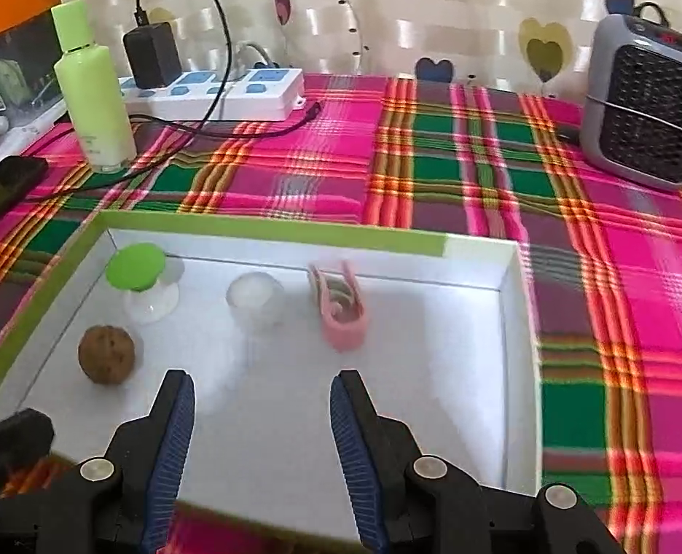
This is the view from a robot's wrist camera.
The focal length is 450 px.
How much distance separates the camera from the point at column 267, row 165?
A: 91 mm
B: 333 mm
C: 635 mm
D: 174 mm
B

What distance separates the point at column 216, row 351 from the camera?
A: 108 mm
B: 213 mm
C: 299 mm
D: 152 mm
B

What's the depth to the point at column 554, row 36?
A: 128 mm
B: 229 mm
C: 411 mm
C

